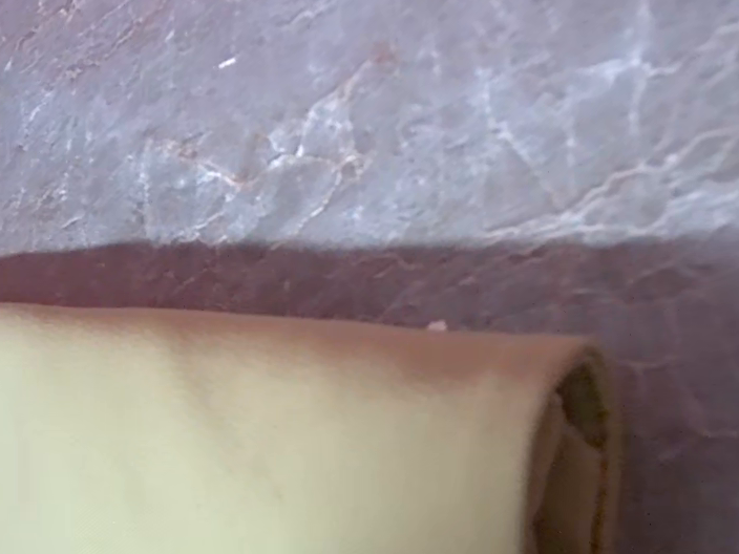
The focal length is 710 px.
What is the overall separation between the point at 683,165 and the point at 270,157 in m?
0.09

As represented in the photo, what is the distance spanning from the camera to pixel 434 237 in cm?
13.2

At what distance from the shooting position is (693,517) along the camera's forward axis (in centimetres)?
9.1

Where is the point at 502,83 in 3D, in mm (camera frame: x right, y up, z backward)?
(24, 31, -130)

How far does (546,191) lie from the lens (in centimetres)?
11.9

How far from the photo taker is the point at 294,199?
16.0 centimetres

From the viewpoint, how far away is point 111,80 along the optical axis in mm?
230

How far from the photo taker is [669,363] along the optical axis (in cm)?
9.8

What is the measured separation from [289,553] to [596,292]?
60mm

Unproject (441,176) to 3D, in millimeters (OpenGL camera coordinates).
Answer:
(14, 16, -134)

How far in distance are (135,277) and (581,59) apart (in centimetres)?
12.8

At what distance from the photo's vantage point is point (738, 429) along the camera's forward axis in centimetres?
9.0

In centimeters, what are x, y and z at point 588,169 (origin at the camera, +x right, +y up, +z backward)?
(3.5, 1.5, -11.5)

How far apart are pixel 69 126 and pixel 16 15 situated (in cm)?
8.1

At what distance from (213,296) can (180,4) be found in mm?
86

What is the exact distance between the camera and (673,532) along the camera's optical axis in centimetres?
9.2

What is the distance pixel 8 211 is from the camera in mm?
261

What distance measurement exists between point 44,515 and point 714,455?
0.14m
